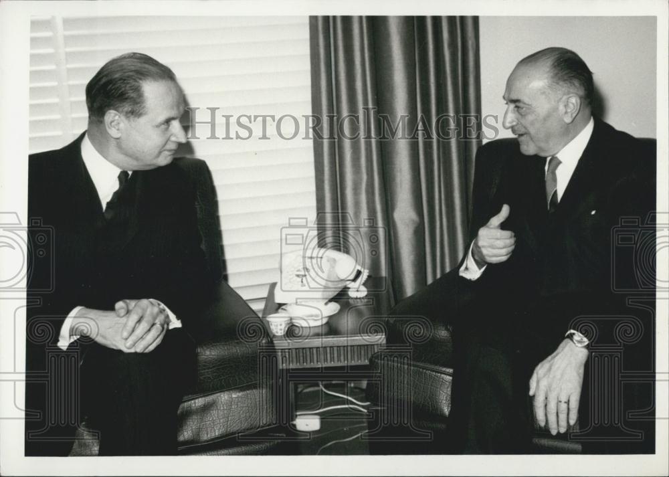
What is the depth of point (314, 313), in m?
1.780
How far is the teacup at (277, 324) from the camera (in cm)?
174.1
